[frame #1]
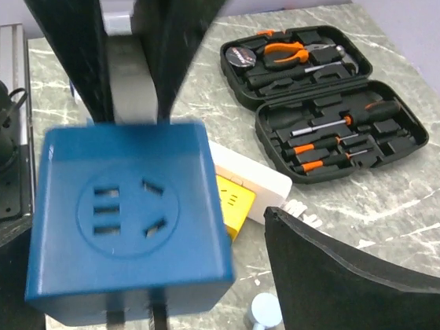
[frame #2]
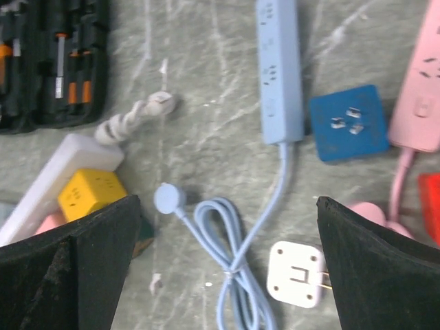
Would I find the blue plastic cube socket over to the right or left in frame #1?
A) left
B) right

A)

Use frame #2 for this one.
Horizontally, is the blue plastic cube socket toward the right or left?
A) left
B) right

B)

